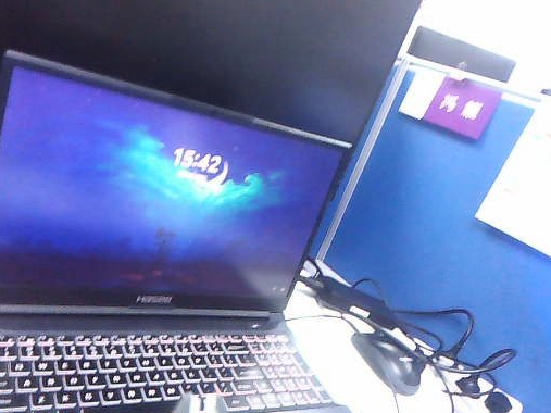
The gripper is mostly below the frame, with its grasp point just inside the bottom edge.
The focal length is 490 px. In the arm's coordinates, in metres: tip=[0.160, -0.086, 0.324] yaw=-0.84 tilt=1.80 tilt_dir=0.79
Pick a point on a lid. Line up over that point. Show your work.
Lid: at (145, 202)
Going straight down, the gripper lands: below the image
Gap right in the image ≈ -0.073 m
Gap up in the image ≈ 0.380 m
Image right, in the arm's axes = (cos(yaw), sin(yaw)) = (cos(-0.84), sin(-0.84)) = (0.667, -0.745)
Image up, in the arm's axes = (-sin(yaw), cos(yaw)) = (0.745, 0.667)
Move = gap right * image right + gap up * image up = -0.073 * (0.667, -0.745) + 0.380 * (0.745, 0.667) = (0.234, 0.308) m
New position = tip + move = (0.160, -0.086) + (0.234, 0.308) = (0.394, 0.222) m
Length of the move = sqrt(0.234^2 + 0.308^2) = 0.387 m
Lined up before moving (within 0.02 m)? 0.387 >= 0.02, so no
